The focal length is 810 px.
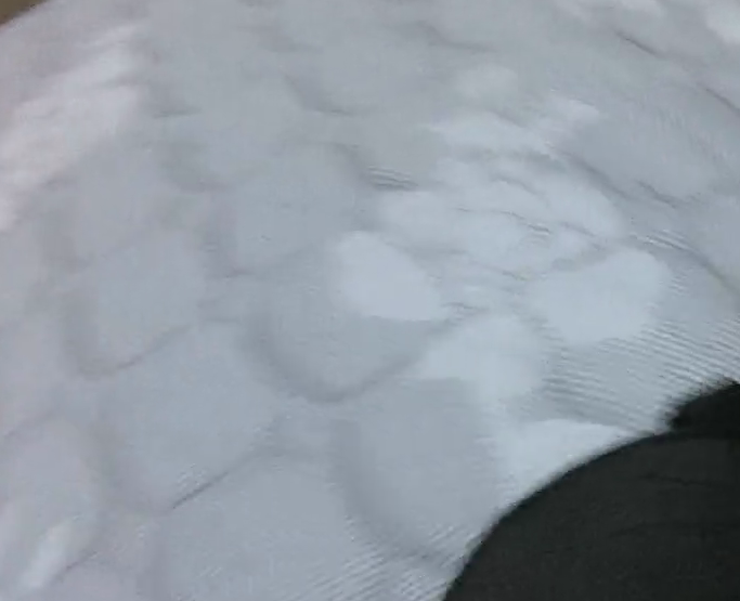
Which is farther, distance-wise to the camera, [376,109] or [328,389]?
[376,109]

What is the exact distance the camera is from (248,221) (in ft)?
1.100

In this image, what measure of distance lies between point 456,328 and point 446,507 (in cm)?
6.4

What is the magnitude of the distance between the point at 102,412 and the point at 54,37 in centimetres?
38.6

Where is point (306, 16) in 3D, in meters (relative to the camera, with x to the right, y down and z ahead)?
(-0.042, -0.163, 0.448)

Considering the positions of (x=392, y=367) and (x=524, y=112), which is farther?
(x=524, y=112)

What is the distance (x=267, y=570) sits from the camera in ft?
0.750

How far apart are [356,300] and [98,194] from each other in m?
0.176

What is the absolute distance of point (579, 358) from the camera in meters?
0.243

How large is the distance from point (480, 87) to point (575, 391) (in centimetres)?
17.1

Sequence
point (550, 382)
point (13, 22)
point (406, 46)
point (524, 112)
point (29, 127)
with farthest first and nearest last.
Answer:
point (13, 22) > point (29, 127) > point (406, 46) > point (524, 112) > point (550, 382)

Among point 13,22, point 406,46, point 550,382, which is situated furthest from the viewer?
point 13,22

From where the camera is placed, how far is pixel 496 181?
0.307 meters

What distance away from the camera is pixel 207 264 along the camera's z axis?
32.6cm

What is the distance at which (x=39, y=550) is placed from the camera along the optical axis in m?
0.255

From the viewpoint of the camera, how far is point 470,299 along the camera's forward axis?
0.270 metres

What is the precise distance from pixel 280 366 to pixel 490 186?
0.104m

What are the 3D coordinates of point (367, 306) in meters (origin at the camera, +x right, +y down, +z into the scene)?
(-0.001, 0.002, 0.282)

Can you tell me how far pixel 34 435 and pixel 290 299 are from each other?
0.370ft

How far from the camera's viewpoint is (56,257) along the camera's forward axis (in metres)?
0.365

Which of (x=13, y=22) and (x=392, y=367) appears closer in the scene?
(x=392, y=367)

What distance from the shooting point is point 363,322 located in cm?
27.8

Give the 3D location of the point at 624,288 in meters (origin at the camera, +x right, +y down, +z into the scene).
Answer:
(0.082, -0.005, 0.257)
